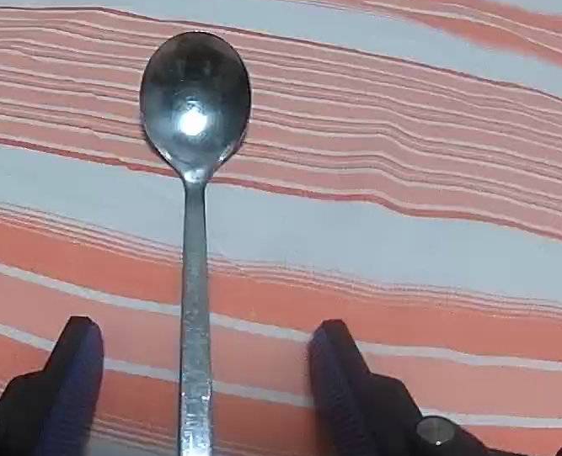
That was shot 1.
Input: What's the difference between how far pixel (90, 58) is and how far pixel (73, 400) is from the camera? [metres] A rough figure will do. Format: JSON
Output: {"answer_m": 0.09}
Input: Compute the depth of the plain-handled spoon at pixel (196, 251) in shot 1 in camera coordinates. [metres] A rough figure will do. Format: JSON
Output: {"answer_m": 0.14}
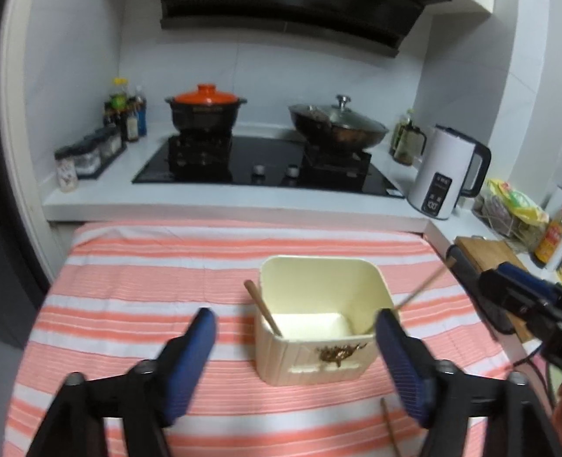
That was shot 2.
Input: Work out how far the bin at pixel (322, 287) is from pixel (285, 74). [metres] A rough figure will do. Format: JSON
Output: {"answer_m": 0.89}
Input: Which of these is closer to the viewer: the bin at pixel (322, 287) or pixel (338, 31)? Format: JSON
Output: {"answer": "bin at pixel (322, 287)"}
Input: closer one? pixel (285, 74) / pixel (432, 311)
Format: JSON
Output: {"answer": "pixel (432, 311)"}
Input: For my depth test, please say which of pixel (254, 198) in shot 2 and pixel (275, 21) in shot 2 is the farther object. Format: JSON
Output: {"answer": "pixel (275, 21) in shot 2"}
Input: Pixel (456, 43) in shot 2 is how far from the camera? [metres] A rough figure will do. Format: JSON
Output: {"answer_m": 0.69}
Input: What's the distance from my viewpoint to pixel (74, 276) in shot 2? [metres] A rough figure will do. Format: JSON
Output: {"answer_m": 0.40}
